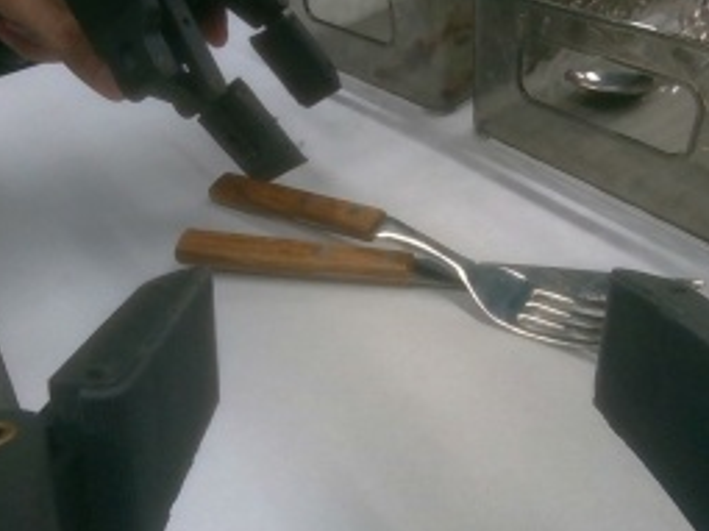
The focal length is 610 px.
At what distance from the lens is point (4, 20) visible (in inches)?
9.40

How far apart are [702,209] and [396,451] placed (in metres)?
0.150

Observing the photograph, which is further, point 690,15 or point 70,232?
point 690,15

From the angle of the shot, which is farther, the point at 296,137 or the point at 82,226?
the point at 296,137

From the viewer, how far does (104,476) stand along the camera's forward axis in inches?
2.62

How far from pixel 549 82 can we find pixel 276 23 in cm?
12.1

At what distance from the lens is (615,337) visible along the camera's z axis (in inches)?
3.79

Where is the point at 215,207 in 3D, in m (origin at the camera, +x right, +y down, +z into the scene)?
(-0.067, -0.028, 0.293)

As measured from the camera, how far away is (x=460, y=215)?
0.270 m

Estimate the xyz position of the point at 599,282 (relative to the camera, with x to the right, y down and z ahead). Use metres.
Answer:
(0.092, 0.006, 0.228)

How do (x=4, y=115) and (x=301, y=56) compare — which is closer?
(x=301, y=56)

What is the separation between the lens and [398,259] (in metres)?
0.236

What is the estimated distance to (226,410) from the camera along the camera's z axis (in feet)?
0.670

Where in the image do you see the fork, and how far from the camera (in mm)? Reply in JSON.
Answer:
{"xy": [487, 296], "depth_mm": 225}

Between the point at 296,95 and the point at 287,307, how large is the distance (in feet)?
0.368

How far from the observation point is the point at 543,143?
281mm

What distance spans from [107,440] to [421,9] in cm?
28.6

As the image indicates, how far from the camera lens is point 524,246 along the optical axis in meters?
0.250
